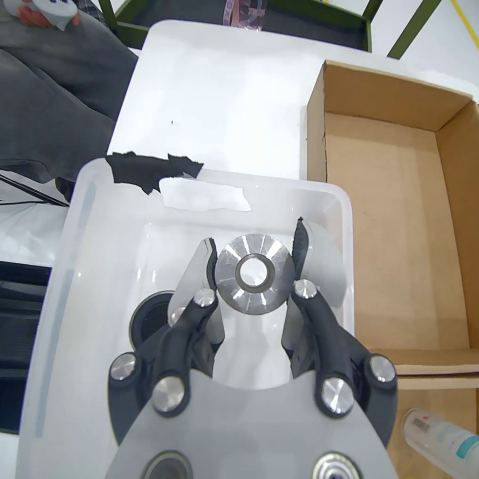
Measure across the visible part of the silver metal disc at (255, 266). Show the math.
Physical size: about 3.9 cm
Edge pixels: (255, 233), (255, 314)
Size in the image = 314 - 233 = 81 px
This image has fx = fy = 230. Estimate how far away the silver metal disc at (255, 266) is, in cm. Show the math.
Depth = focal length * physical size / size in the image = 230 * 3.9 / 81 = 11.1 cm
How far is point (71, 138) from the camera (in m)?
0.372
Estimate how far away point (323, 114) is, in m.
0.233
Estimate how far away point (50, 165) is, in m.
0.388
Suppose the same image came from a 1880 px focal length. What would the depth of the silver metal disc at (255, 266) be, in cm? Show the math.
Depth = focal length * physical size / size in the image = 1880 * 3.9 / 81 = 90.5 cm
